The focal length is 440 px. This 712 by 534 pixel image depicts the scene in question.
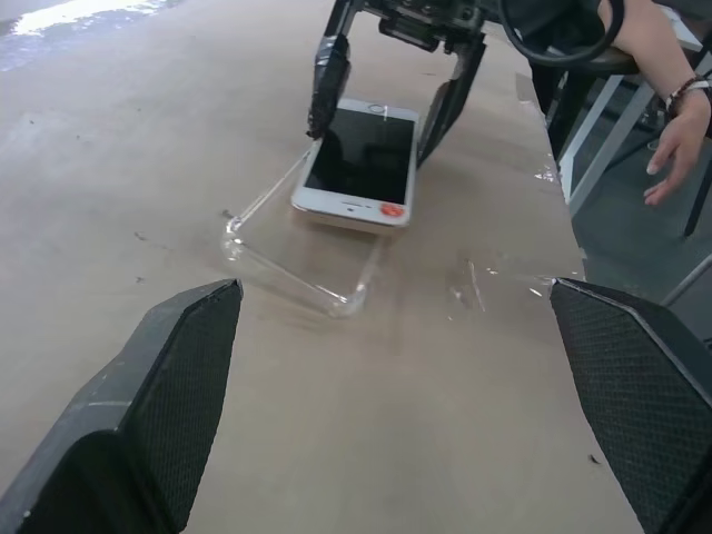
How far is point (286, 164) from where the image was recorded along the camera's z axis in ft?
0.799

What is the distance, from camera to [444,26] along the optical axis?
233 millimetres

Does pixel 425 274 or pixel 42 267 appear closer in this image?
pixel 42 267

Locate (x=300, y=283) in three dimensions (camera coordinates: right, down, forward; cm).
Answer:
(-2.3, 0.6, 18.3)

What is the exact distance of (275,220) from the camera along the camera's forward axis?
0.208 meters

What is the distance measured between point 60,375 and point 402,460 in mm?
110

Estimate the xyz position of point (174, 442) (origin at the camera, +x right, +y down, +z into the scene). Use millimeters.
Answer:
(-28, 27, 66)

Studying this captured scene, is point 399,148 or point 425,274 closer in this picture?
point 425,274

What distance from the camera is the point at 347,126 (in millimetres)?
259

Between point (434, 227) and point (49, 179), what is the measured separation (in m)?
0.185

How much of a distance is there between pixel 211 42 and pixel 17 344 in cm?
28.5

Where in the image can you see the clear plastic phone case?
[294,260]

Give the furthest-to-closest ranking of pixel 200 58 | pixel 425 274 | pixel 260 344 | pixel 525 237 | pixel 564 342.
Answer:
pixel 200 58 → pixel 525 237 → pixel 425 274 → pixel 260 344 → pixel 564 342

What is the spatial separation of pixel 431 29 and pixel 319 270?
15.0cm

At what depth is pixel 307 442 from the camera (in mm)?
134

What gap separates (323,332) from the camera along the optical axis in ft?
0.548

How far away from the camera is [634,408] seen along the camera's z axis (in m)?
0.070

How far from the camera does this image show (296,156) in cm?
25.1
